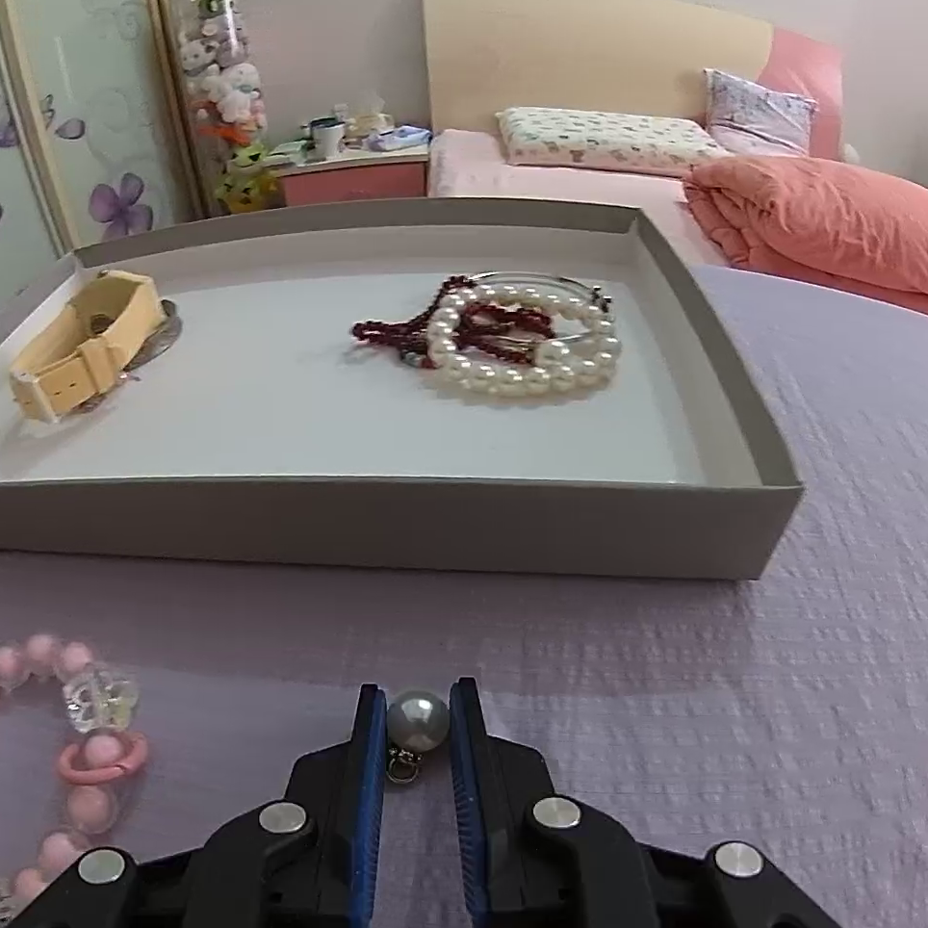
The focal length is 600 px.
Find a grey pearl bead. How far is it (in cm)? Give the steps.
Pixel: (417, 716)
Opposite edges: (417, 690), (417, 753)
Size in the image = 753 - 690 = 63 px
Physical size ~ 1.3 cm
Depth = focal length * physical size / size in the image = 600 * 1.3 / 63 = 12.4 cm
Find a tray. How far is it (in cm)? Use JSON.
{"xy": [272, 438], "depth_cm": 19.1}
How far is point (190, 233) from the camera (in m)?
0.28
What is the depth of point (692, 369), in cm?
18.8
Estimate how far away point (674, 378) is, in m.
0.20
